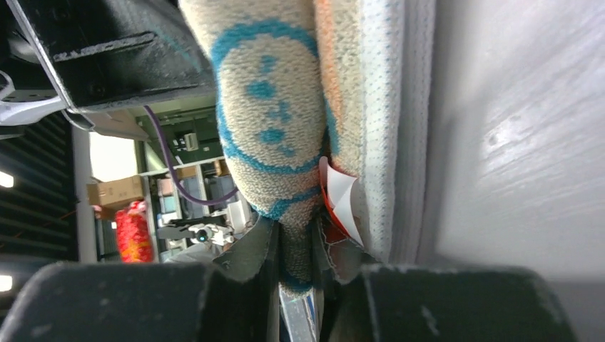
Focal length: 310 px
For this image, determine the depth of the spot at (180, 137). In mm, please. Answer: 3994 millimeters
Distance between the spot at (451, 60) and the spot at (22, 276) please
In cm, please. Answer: 390.0 centimeters
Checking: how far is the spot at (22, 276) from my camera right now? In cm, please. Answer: 281.1 centimeters
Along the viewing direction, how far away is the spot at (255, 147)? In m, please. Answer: 0.095 meters
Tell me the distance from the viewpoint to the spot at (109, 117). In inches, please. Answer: 32.2 inches
